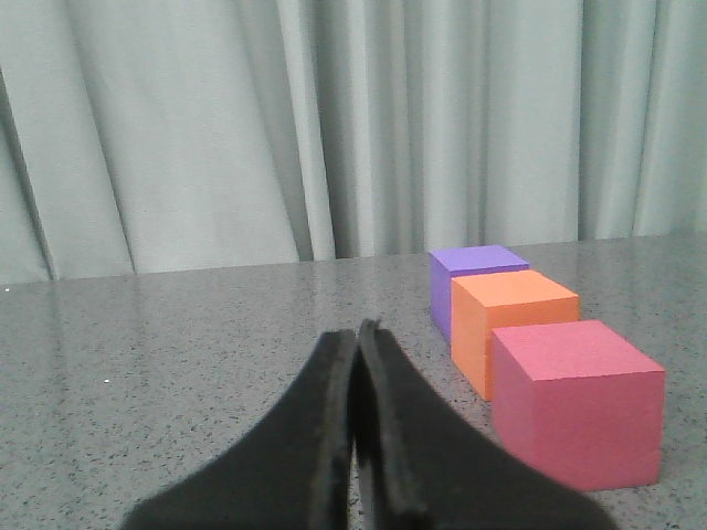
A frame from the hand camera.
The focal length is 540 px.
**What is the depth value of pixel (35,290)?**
61.3 cm.

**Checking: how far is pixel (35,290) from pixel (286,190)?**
30.2 cm.

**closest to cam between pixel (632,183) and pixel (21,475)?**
Pixel (21,475).

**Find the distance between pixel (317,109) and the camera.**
62.4 cm.

